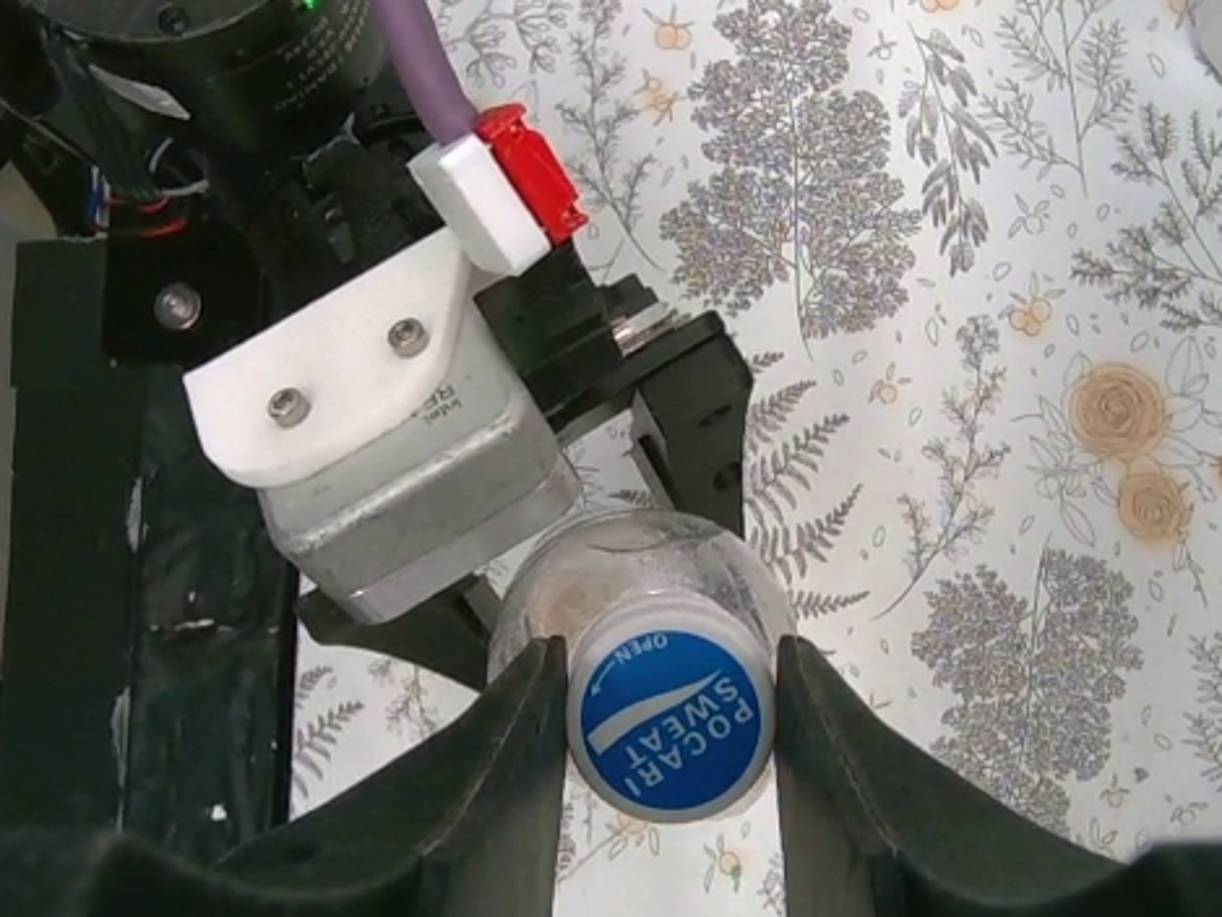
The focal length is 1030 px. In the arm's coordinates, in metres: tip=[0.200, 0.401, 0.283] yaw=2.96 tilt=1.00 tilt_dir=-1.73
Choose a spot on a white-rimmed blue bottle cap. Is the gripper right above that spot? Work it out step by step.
White-rimmed blue bottle cap: at (673, 681)
Spot straight below the gripper: (674, 661)
Offset right in the image ≈ 0.001 m
Offset up in the image ≈ -0.003 m
Image right, in the arm's axes = (cos(yaw), sin(yaw)) = (cos(2.96), sin(2.96)) = (-0.984, 0.181)
Image up, in the arm's axes = (-sin(yaw), cos(yaw)) = (-0.181, -0.984)
Move = offset right · image right + offset up · image up = 0.001 · (-0.984, 0.181) + (-0.003) · (-0.181, -0.984) = (0.000, 0.003) m
Goal = tip + move = (0.200, 0.401) + (0.000, 0.003) = (0.200, 0.404) m
Length of the move = √(0.000² + 0.003²) = 0.003 m
Lined up (within 0.02 m)? 0.003 < 0.02, so yes
